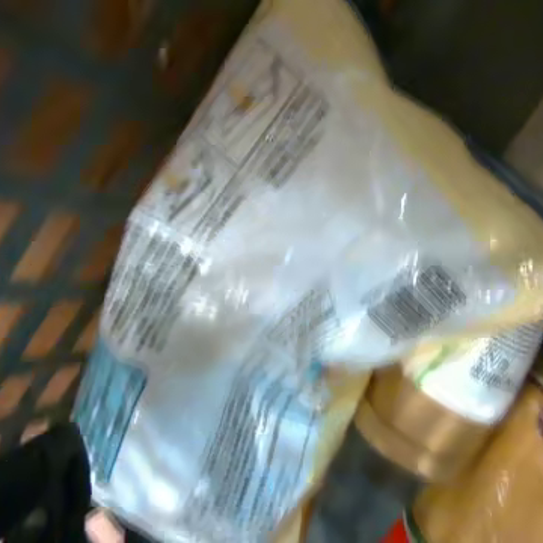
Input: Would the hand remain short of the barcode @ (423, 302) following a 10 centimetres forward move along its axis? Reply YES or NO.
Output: NO
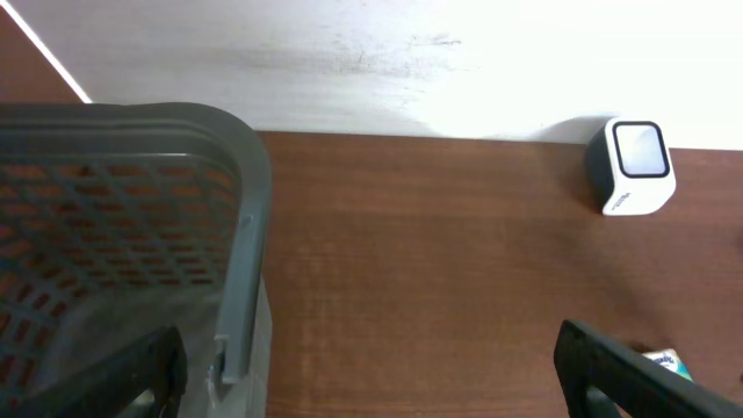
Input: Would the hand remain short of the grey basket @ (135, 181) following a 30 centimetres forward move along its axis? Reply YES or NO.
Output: NO
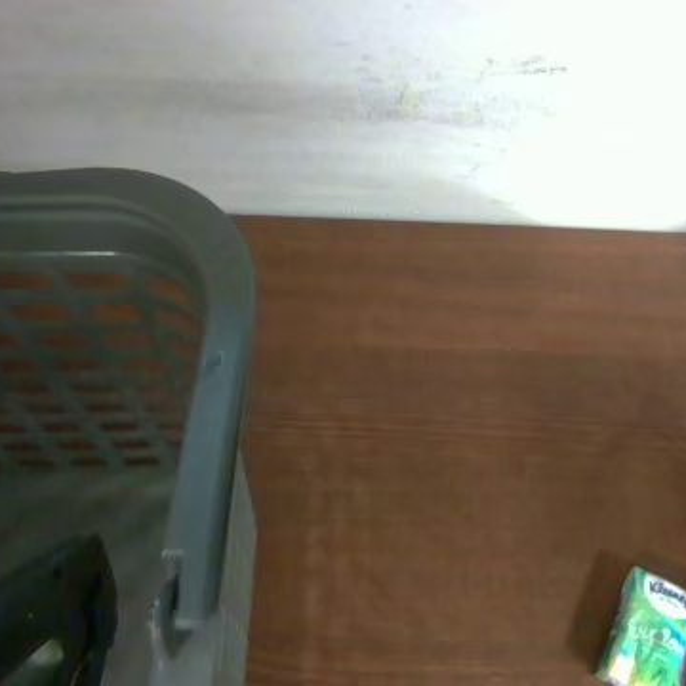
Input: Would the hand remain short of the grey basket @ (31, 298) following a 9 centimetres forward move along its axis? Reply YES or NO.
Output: YES
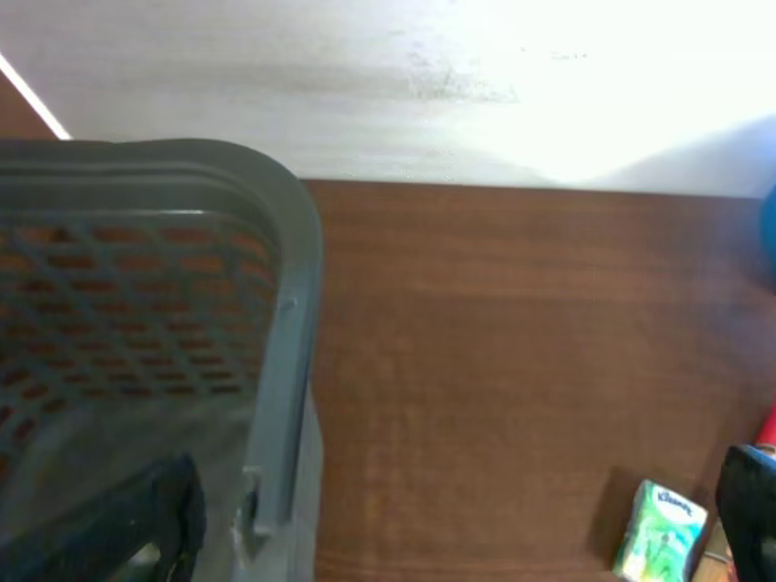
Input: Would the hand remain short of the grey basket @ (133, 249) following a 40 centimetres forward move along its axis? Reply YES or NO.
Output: NO
